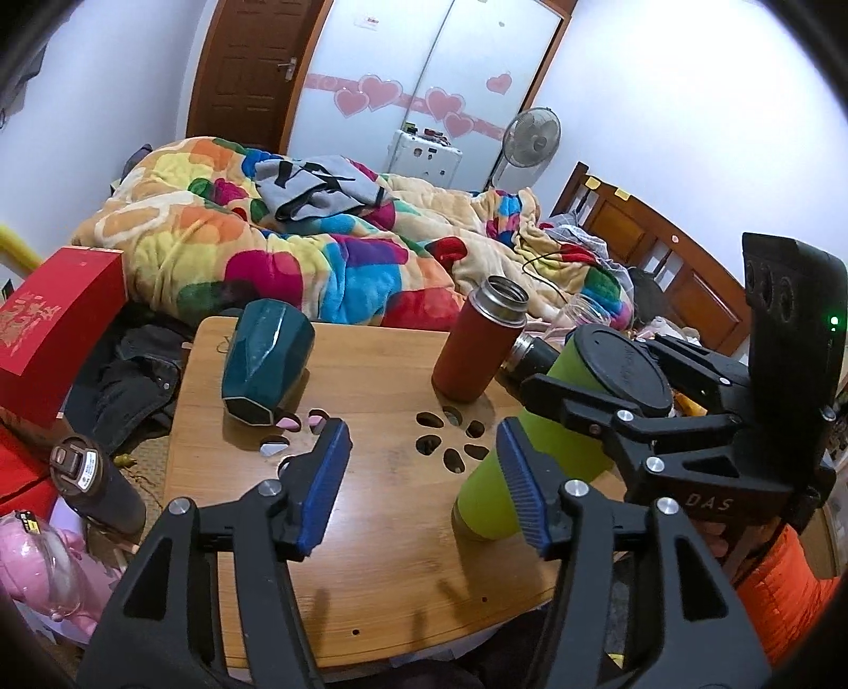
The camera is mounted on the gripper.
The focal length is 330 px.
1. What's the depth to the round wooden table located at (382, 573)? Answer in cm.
18.6 centimeters, roughly.
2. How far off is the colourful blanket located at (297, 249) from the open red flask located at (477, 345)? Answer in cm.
Approximately 37.2 centimeters.
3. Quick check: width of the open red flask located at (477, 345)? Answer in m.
The open red flask located at (477, 345): about 0.059 meters.
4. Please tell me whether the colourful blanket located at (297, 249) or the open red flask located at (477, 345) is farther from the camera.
The colourful blanket, it's more distant.
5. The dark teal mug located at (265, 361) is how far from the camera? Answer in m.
Estimated at 0.221 meters.
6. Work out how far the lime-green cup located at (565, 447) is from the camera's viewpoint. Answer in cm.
14.4 centimeters, roughly.
